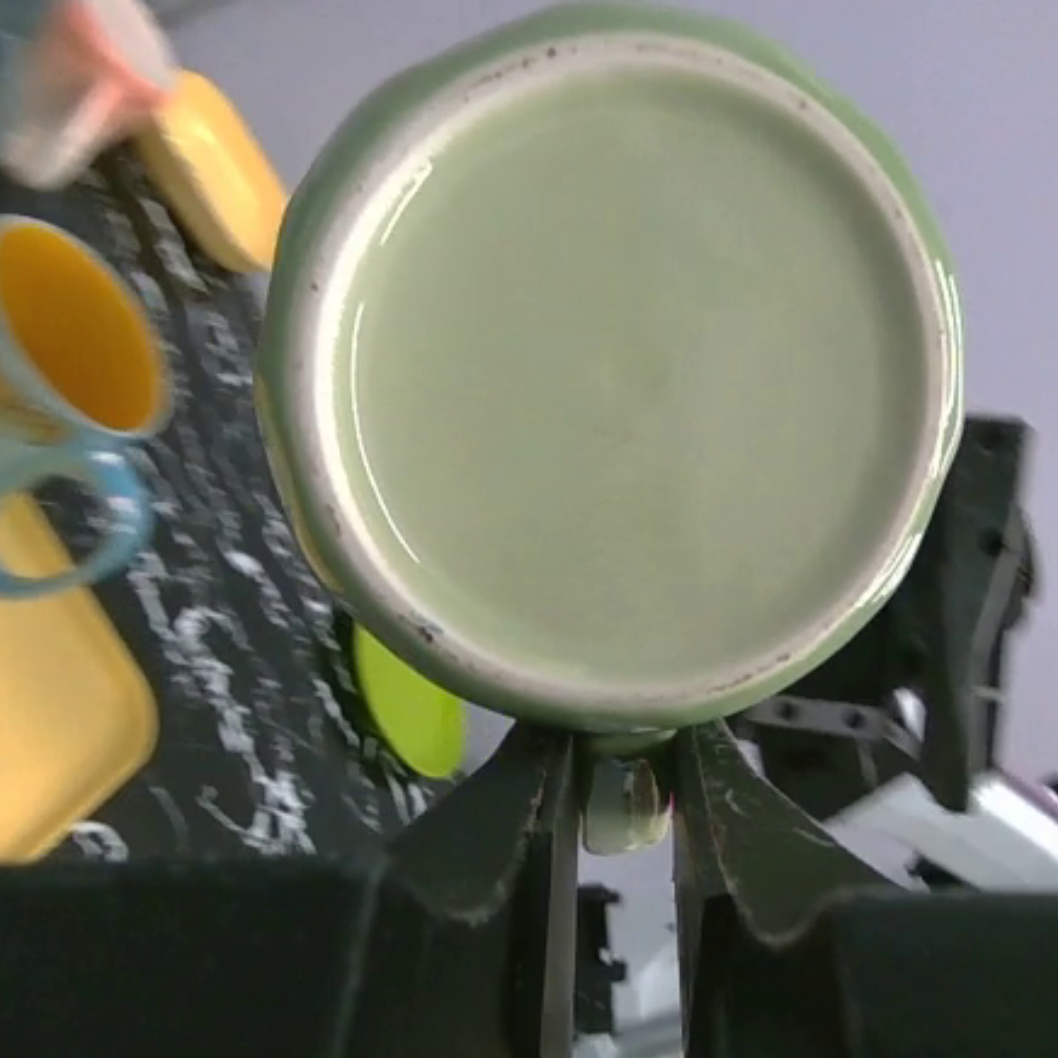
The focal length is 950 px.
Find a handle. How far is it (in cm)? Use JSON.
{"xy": [103, 471], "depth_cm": 35.3}
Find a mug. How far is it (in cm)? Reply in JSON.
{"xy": [13, 357], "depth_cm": 31.3}
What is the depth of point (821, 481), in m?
0.104
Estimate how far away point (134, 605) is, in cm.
49.5
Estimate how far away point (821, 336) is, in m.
0.102
